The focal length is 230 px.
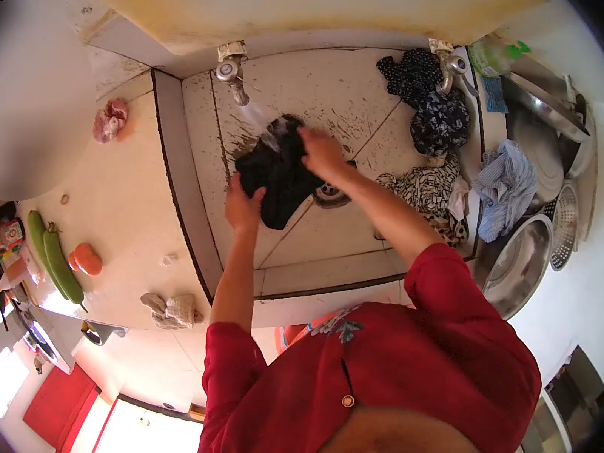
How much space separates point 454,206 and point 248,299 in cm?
53.3

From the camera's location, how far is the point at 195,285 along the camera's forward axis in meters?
0.477

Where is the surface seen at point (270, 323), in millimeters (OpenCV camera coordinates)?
(-78, 243, 543)

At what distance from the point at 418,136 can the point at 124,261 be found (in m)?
0.774

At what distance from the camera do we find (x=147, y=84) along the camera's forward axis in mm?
318

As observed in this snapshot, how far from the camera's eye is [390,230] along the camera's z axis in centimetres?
33.8

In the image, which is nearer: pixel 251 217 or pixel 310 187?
pixel 251 217

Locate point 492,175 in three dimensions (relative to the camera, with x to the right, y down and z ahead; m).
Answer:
(0.426, -0.114, 0.378)

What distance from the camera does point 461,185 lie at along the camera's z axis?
0.470 m

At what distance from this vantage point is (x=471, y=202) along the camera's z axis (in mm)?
478

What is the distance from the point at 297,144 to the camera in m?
0.503

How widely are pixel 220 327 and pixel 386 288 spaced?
0.350m

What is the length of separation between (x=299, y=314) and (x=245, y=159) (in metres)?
0.397

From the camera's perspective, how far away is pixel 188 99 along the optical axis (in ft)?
1.468

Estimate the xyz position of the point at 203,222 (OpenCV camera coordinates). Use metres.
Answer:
(-0.249, -0.011, 0.551)

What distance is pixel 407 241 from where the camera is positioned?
0.317 metres

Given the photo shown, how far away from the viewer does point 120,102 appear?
31.5 cm

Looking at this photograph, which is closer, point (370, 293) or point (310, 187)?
point (370, 293)

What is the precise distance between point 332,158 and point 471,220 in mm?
408

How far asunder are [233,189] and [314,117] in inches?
9.69
